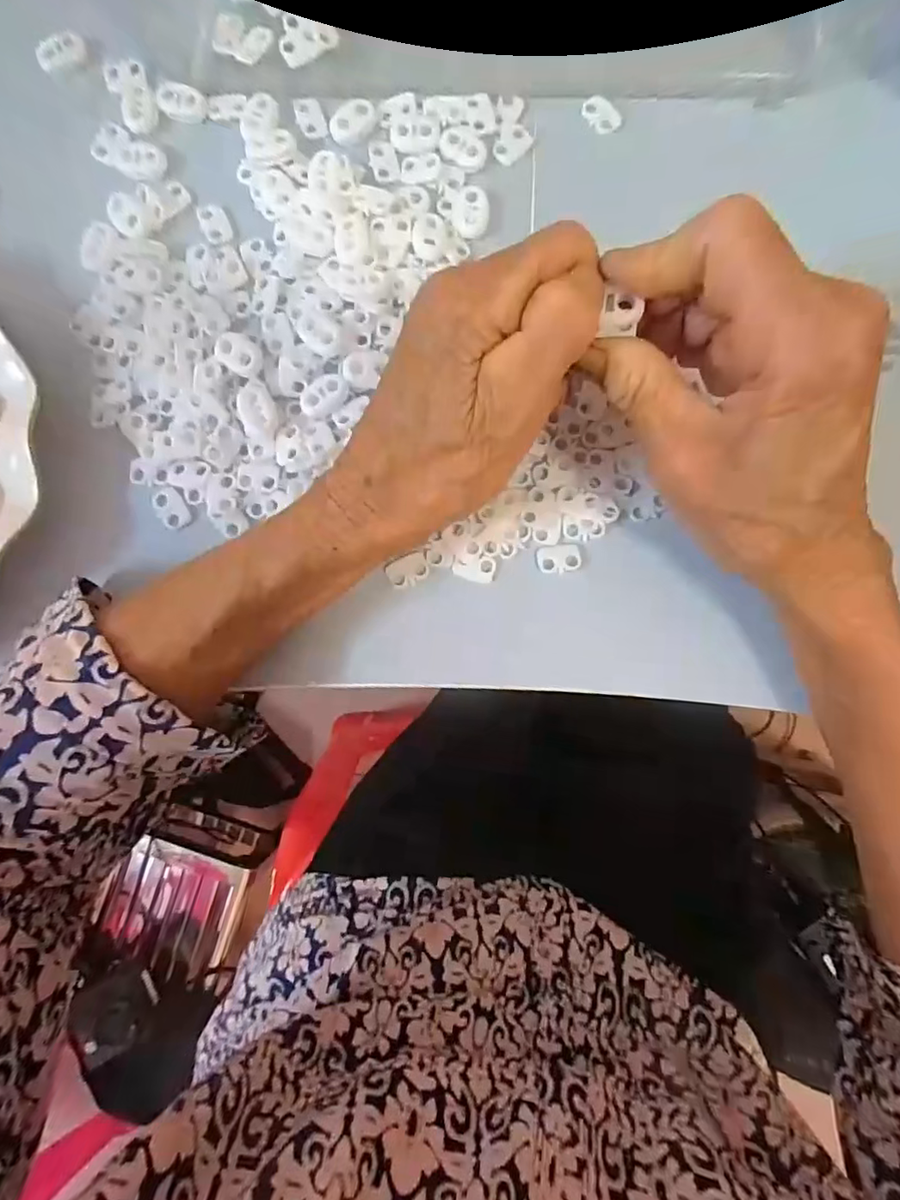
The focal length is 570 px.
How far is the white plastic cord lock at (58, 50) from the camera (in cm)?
25.7
